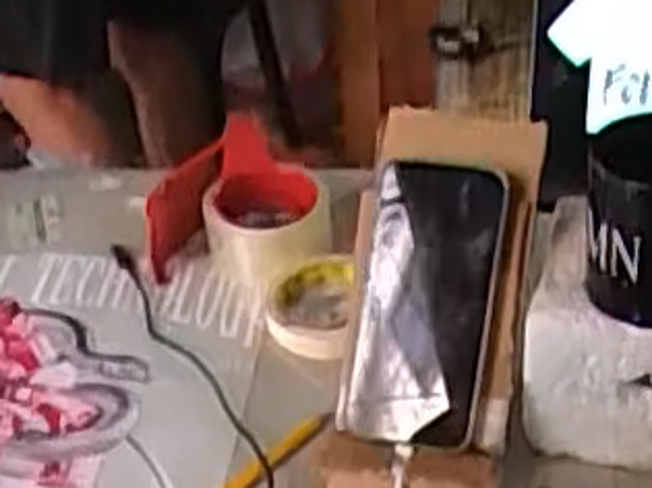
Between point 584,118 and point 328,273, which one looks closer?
point 584,118

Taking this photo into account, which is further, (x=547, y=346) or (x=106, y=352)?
(x=106, y=352)

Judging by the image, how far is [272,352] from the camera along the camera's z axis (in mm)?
919

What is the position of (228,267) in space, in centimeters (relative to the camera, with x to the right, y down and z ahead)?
(-7.4, 1.8, 99.6)

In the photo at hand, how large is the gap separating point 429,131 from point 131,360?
27.8cm

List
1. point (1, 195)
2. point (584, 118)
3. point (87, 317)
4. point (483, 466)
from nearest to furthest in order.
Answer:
point (483, 466) < point (584, 118) < point (87, 317) < point (1, 195)

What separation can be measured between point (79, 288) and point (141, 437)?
18.3 cm

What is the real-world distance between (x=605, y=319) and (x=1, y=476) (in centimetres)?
39.9

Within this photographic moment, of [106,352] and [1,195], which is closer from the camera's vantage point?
[106,352]

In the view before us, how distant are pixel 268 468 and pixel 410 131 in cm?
23.5

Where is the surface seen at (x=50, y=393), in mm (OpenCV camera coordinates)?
(-191, 105, 912)

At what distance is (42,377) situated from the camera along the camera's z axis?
926 millimetres

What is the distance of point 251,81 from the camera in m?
2.871

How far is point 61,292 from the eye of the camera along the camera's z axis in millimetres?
1037

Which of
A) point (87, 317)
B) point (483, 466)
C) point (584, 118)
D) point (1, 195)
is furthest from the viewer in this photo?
point (1, 195)

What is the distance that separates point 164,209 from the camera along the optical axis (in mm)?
1067

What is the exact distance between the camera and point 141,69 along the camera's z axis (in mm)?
2071

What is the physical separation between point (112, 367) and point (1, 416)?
0.274ft

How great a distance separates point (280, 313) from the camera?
0.975 meters

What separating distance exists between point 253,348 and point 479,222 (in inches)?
7.98

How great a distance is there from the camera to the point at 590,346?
0.745 meters

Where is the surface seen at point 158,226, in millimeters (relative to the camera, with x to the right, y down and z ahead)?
(-138, -15, 1074)

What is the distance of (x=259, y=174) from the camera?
1.020 metres
